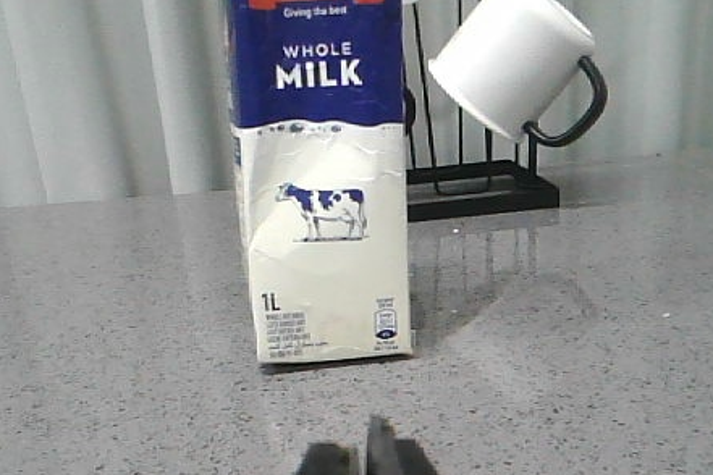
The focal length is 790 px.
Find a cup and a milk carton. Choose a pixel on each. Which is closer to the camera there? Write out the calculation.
Cup: at (518, 47), depth ≈ 53.7 cm
Milk carton: at (314, 31), depth ≈ 32.1 cm
Depths: 32.1 < 53.7
Closer to the camera: milk carton
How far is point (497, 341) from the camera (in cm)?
38.6
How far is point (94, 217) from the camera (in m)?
0.69
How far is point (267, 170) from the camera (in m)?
0.34
